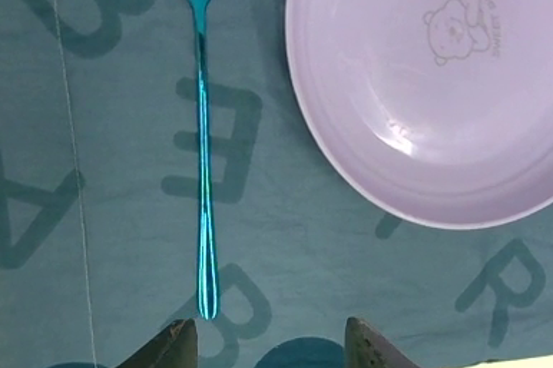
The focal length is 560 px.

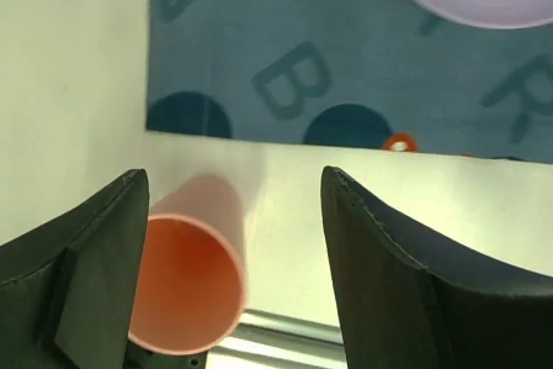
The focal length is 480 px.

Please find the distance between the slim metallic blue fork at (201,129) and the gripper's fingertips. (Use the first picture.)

153 mm

